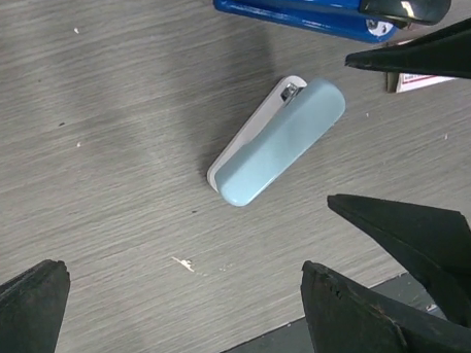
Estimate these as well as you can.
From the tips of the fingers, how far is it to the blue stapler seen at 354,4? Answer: 0.214 m
